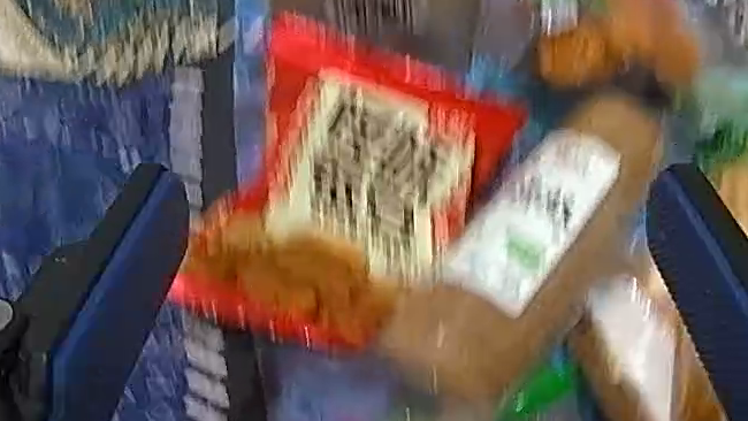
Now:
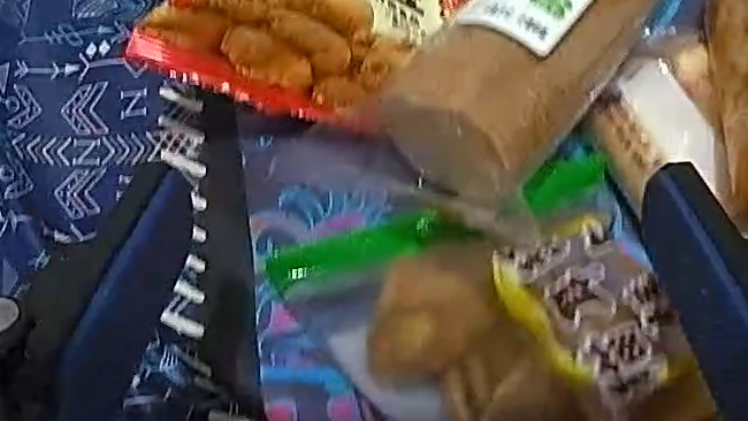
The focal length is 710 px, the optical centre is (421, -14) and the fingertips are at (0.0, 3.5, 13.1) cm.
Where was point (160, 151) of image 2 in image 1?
[186, 345]
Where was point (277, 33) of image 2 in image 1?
[285, 273]
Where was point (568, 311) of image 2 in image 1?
out of view
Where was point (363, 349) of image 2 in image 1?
out of view
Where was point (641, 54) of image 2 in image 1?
[615, 269]
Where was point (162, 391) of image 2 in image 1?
out of view
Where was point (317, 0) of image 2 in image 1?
[318, 252]
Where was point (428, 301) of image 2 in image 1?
out of view
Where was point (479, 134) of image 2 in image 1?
[458, 380]
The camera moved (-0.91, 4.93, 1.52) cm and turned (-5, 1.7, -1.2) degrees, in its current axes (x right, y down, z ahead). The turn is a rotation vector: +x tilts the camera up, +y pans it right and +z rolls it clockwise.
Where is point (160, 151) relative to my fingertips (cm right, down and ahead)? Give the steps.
Same point in image 1: (186, 345)
Lens distortion: too large to triangulate
Depth by eye ≈ 18.5 cm
Right of the camera ≈ -7.3 cm
Down from the camera ≈ 4.6 cm
From the fingertips = (right, down, depth) − fingertips = (-7.3, 4.6, 18.5) − (0.0, 3.5, 13.1) = (-7.3, 1.1, 5.4) cm
If I closed now, would that point be between the fingertips? no
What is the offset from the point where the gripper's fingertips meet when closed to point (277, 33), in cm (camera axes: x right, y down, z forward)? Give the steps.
Same point in image 1: (285, 273)
Lens distortion: too large to triangulate
Depth by eye ≈ 16.7 cm
Right of the camera = (x − centre x) × depth ÷ focal length = (277 − 421) × 16.7 ÷ 710 = -3.4 cm
Down from the camera = (y − centre y) × depth ÷ focal length = (33 − (-14)) × 16.7 ÷ 710 = 1.1 cm
From the fingertips = (right, down, depth) − fingertips = (-3.4, 1.1, 16.7) − (0.0, 3.5, 13.1) = (-3.4, -2.4, 3.6) cm
If I closed now, would that point be between the fingertips? no
